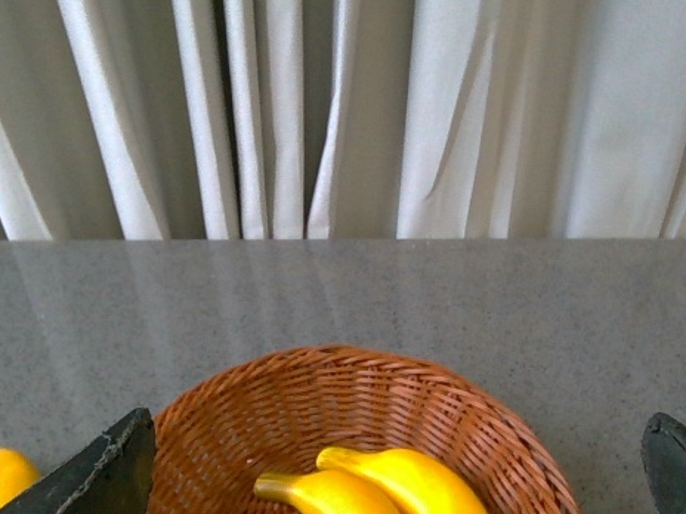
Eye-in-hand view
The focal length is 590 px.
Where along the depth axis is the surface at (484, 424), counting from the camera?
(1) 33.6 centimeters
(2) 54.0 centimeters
1
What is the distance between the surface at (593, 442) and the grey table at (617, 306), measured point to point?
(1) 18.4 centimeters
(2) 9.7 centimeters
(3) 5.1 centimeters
1
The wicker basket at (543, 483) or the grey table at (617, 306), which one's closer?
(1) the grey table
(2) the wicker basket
2
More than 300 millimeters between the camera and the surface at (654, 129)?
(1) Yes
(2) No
1
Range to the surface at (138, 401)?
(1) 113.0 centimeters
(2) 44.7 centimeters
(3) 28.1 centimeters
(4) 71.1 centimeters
2
